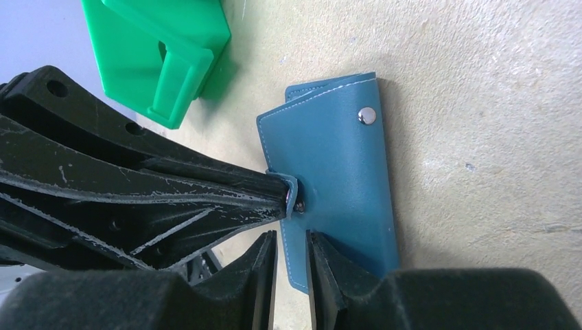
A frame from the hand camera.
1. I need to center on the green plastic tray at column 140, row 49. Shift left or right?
Left.
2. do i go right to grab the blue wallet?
Yep.
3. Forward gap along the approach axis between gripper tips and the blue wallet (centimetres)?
Roughly 1.7 cm.
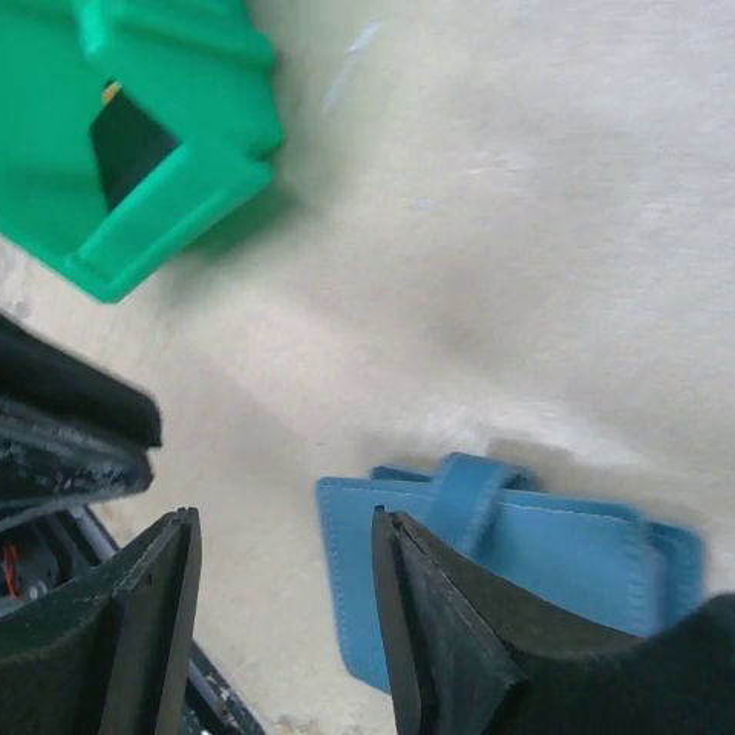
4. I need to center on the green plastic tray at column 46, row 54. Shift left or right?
Left.
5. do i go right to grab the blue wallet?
Yep.
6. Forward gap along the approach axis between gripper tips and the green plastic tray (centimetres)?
Roughly 24.2 cm.
